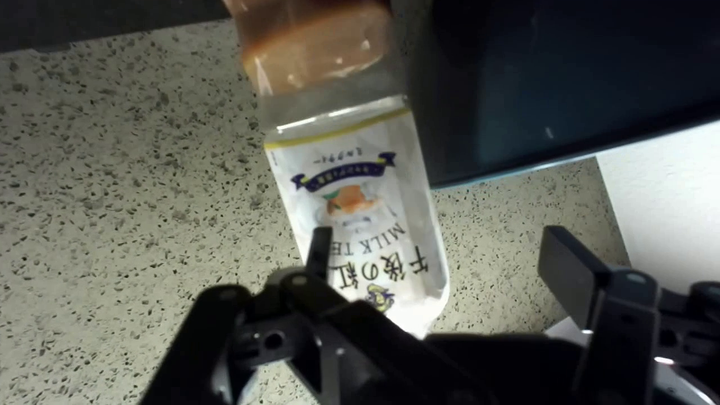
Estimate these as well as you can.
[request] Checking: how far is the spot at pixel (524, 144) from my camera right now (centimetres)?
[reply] 14.5 centimetres.
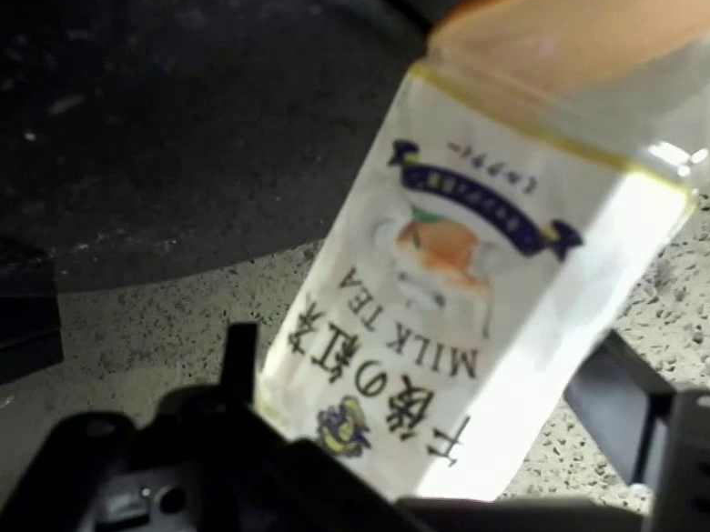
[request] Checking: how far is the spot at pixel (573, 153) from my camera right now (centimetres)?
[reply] 11.5 centimetres.
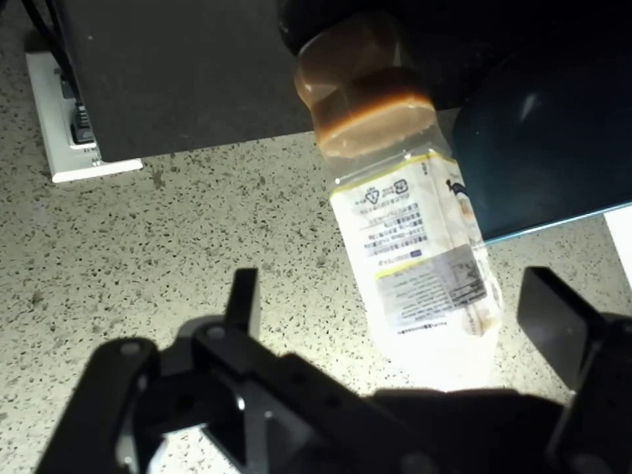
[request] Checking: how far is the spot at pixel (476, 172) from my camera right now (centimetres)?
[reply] 32.5 centimetres.
